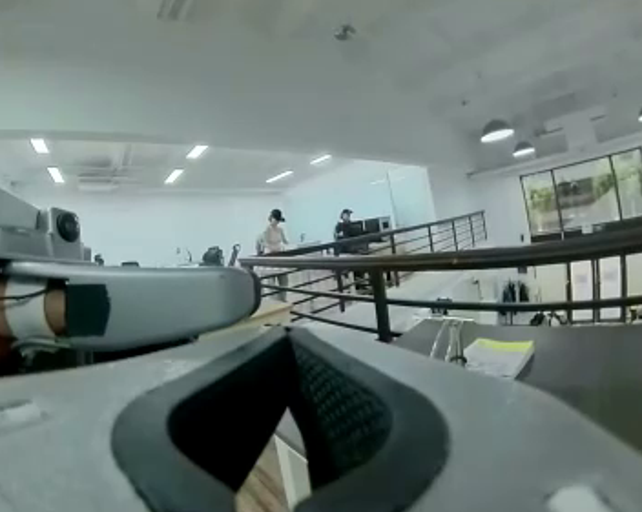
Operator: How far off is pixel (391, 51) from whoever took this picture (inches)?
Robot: Roughly 121.7 inches
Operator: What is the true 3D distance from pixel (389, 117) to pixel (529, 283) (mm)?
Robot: Roughly 5725 millimeters
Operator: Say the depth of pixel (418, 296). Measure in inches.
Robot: Roughly 165.2 inches
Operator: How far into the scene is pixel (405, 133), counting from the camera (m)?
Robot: Roughly 4.176 meters
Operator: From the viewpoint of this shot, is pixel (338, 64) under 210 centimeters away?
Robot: Nope
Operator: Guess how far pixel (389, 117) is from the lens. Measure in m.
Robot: Roughly 3.861 meters
